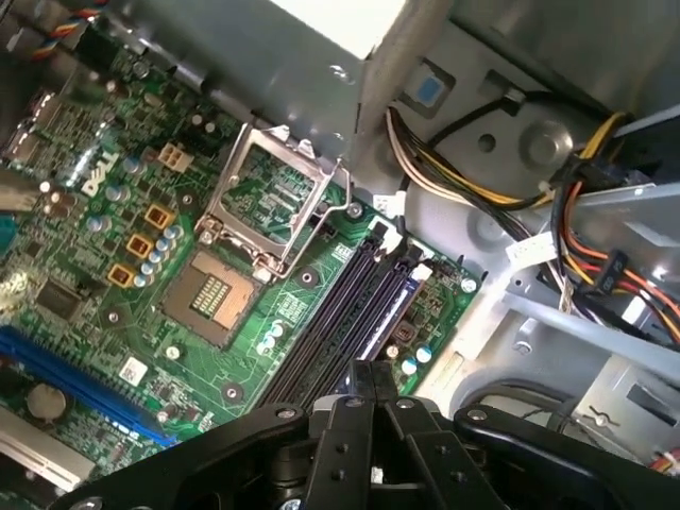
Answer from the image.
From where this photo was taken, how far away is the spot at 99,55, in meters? 0.203 m
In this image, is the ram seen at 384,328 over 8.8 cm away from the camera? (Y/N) Y
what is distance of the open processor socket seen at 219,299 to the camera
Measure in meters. 0.223 m
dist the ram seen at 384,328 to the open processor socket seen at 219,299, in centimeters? 8.8 cm
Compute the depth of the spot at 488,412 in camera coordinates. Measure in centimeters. 11.3 cm
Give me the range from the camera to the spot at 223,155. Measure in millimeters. 218 mm
